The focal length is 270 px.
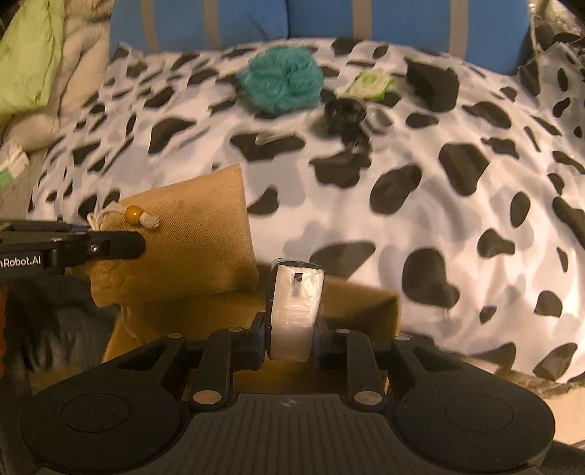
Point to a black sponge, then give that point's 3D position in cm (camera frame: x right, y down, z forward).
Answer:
(431, 84), at (20.6, -24.3, 29.8)

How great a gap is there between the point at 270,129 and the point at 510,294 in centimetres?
37.4

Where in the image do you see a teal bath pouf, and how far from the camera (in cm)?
(281, 78), 33.8 cm

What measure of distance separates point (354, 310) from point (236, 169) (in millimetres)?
168

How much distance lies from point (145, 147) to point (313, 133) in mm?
278

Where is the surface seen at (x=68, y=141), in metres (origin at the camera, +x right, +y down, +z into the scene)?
(-0.555, -0.284, 0.484)

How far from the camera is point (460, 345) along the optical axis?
262mm

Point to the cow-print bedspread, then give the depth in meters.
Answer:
(420, 204), 0.261 meters

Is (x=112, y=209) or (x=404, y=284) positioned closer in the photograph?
(x=112, y=209)

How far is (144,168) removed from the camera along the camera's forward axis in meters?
0.378

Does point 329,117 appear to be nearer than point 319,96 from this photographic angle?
Yes

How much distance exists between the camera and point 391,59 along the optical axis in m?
0.433

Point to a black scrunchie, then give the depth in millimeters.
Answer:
(346, 113), 290 millimeters

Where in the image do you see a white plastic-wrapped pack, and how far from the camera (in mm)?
(296,311), 118 mm

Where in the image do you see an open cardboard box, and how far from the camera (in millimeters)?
(358, 303), 239 millimeters

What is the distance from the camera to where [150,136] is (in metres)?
0.396

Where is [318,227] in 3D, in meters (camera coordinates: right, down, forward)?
(0.032, -0.028, 0.285)

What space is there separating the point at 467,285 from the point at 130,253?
29.6 cm

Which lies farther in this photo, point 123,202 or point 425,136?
point 425,136

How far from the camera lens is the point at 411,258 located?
257mm

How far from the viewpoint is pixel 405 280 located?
0.851 feet

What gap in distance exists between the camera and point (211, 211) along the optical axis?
17.7cm

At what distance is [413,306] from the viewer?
260mm
